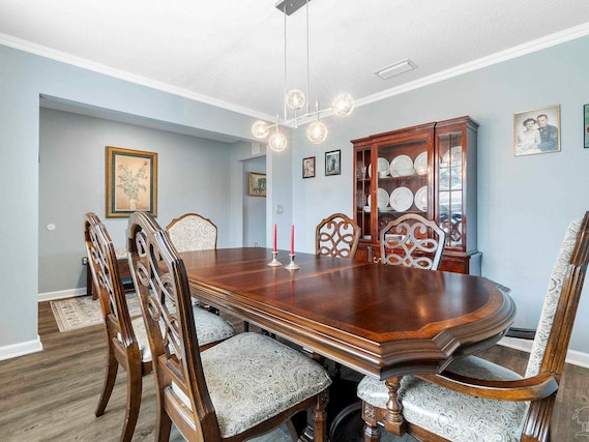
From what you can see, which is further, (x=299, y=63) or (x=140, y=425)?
(x=299, y=63)

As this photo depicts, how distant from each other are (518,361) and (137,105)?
4.00 m

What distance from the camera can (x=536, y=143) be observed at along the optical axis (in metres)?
2.46

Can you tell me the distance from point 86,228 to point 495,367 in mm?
1873

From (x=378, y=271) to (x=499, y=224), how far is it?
170 centimetres

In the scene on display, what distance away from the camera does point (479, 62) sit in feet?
8.90

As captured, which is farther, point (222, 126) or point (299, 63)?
point (222, 126)

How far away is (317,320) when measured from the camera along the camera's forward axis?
0.88 m

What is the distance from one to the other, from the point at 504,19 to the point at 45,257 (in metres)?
5.39

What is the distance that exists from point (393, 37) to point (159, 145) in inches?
151

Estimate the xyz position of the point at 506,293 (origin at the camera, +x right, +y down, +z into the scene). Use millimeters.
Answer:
(875, 299, 1254)

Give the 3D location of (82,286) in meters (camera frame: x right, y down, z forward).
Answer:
(-2.92, 0.90, 4.28)

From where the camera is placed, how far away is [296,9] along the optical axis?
2.04 metres

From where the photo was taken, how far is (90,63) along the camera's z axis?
2.78m

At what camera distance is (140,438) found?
1491 millimetres

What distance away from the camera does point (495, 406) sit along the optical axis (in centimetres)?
92

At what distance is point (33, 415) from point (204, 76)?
2877 millimetres

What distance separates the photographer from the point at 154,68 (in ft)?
9.53

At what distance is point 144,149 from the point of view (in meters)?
4.72

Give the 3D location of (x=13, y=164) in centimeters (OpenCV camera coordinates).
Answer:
(-220, -45, 245)

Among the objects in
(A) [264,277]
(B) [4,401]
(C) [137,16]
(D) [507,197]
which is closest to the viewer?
(A) [264,277]

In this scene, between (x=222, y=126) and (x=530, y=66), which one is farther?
(x=222, y=126)

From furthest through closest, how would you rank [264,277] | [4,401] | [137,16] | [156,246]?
[137,16] > [4,401] > [264,277] > [156,246]
